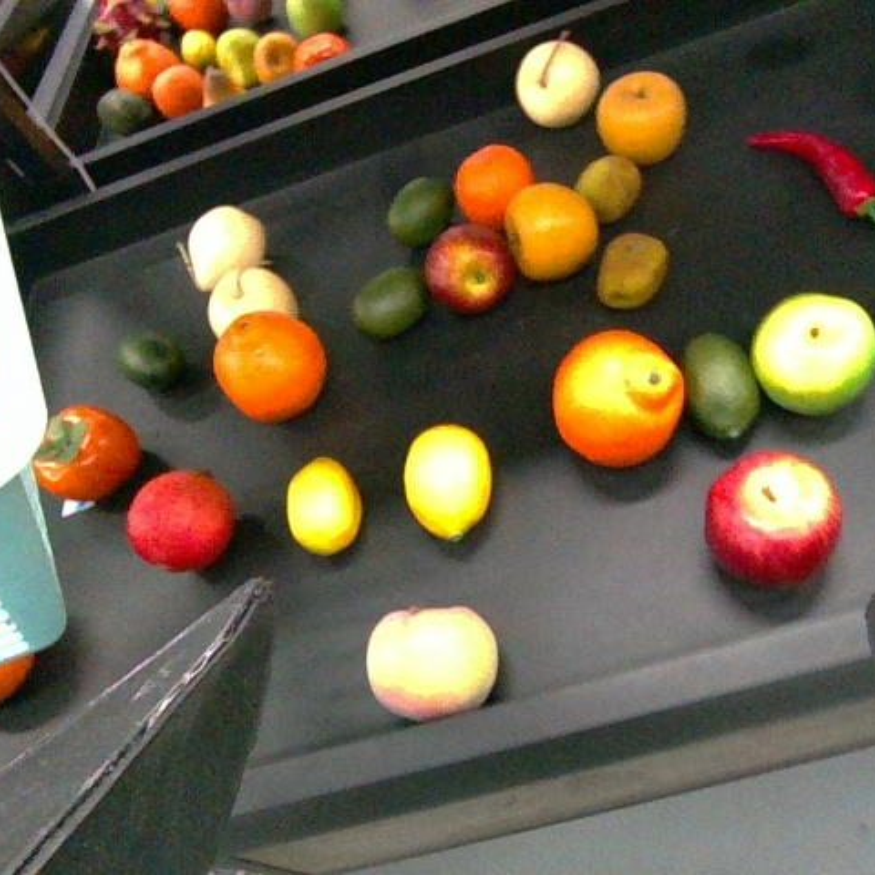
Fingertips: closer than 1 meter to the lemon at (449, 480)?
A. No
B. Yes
B
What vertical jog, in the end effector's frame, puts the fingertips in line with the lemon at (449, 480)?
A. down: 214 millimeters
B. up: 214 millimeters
A
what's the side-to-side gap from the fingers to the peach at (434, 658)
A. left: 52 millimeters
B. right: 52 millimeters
A
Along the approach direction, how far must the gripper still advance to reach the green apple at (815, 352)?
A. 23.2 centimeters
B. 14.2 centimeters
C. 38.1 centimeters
C
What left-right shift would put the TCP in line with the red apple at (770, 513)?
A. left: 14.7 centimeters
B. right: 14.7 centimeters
B
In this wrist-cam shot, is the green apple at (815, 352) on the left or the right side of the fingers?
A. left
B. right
B
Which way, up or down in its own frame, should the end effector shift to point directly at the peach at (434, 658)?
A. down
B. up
A
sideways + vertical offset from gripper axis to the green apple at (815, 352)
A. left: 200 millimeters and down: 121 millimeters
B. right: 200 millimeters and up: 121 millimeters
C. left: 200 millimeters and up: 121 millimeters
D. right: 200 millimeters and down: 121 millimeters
D
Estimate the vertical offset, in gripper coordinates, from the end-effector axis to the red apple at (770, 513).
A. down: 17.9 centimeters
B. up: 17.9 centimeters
A
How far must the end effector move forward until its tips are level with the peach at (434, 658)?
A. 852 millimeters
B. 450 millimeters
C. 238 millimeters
C
